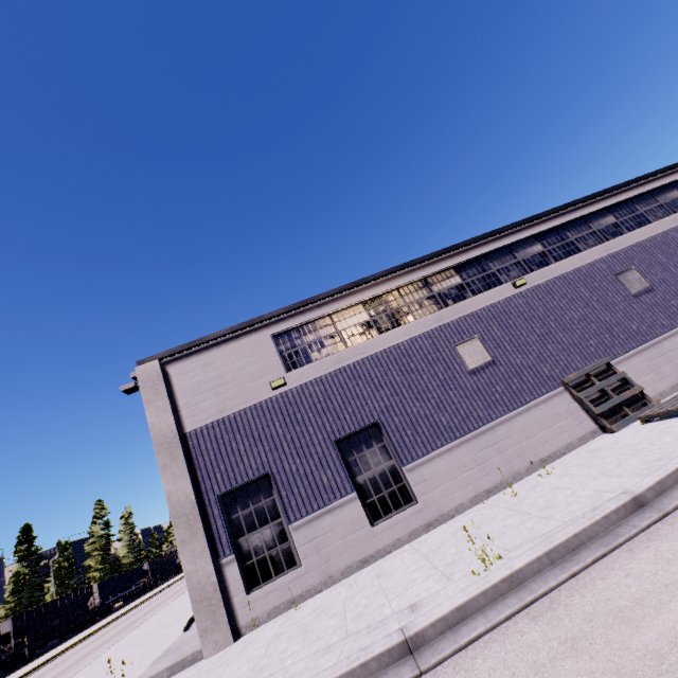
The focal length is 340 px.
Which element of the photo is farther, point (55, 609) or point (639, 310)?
point (55, 609)

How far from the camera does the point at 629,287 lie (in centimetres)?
1272

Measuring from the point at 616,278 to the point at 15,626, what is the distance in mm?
53174

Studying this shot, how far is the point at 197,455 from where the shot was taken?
31.8ft

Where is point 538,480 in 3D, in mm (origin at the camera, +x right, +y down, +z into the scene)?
(5260, 3725, 8930)

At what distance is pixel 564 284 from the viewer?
1268cm

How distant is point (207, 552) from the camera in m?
8.60

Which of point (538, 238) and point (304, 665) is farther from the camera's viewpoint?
point (538, 238)

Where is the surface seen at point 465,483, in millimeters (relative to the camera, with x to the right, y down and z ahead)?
(3626, 4142, 9711)

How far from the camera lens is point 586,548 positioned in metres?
5.04

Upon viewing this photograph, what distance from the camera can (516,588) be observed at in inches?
192

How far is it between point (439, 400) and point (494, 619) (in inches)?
258

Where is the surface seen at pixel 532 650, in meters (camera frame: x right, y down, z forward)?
(2.11, 3.41, 3.70)

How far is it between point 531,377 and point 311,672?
979 cm

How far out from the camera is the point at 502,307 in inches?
478

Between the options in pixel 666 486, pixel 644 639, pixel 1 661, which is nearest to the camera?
pixel 644 639

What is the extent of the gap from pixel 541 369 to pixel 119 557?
91.5 m

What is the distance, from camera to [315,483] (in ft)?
31.3

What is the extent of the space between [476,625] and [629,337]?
11.8 m

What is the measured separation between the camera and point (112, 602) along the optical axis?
4488cm

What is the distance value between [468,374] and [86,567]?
278ft

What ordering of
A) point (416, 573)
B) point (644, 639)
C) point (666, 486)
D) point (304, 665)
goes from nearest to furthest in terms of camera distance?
point (644, 639) → point (304, 665) → point (666, 486) → point (416, 573)

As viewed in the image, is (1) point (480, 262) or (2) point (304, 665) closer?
(2) point (304, 665)
